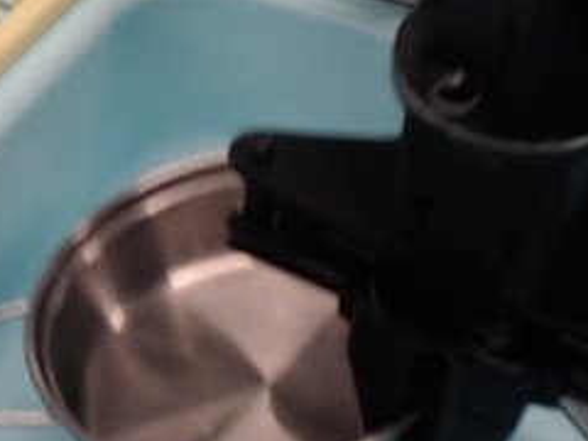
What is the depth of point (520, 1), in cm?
21.5
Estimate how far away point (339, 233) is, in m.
0.298
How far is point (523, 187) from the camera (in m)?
0.243
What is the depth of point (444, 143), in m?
0.246
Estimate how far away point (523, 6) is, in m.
0.215
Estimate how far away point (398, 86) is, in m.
0.240
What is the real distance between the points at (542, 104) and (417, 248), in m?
0.048
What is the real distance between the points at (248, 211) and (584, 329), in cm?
7.2
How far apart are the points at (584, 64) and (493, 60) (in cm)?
1.3
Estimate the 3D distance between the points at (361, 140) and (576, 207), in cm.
4.4
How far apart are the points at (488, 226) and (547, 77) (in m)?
0.039
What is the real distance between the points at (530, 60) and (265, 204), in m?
0.088
